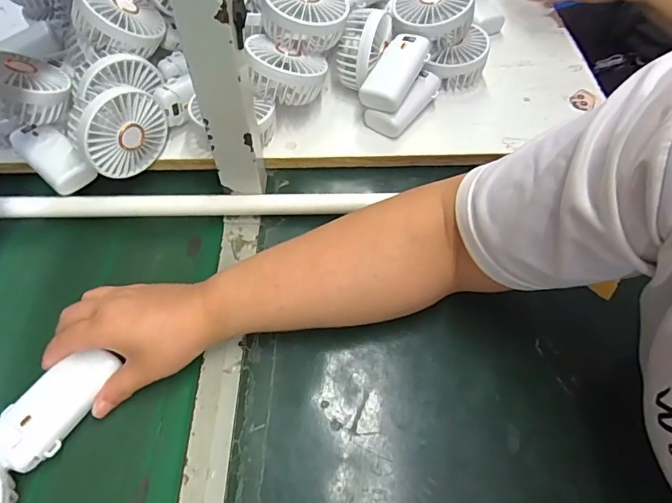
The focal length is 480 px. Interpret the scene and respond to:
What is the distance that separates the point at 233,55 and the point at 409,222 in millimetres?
182

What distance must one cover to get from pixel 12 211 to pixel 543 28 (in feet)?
2.204

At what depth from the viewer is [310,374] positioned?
0.391 metres

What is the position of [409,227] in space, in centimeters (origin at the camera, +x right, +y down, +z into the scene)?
(5.6, -2.0, 37.0)

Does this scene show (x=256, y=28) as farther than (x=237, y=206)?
Yes

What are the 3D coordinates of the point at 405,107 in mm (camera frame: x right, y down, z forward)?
(72, -152, 490)

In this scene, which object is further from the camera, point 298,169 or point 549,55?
point 549,55

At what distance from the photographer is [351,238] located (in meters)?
0.375

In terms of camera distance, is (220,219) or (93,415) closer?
(93,415)

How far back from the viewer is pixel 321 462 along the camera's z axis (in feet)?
1.169

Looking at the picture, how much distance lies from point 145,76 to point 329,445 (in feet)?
1.285

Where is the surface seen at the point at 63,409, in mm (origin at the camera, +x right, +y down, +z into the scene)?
(-203, 116, 363)

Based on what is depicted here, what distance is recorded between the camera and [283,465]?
1.163ft

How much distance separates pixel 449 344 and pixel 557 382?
8.6 centimetres

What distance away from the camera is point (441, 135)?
50.8cm

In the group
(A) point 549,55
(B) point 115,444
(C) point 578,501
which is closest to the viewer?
(C) point 578,501

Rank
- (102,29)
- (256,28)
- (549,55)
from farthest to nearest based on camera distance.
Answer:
(549,55)
(256,28)
(102,29)

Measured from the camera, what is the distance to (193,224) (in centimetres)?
47.7

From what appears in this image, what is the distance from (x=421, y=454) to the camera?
361 millimetres

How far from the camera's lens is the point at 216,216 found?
0.474 meters

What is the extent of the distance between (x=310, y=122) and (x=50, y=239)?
29.2 cm

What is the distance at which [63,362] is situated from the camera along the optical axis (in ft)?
1.218

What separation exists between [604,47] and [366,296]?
2.484 ft
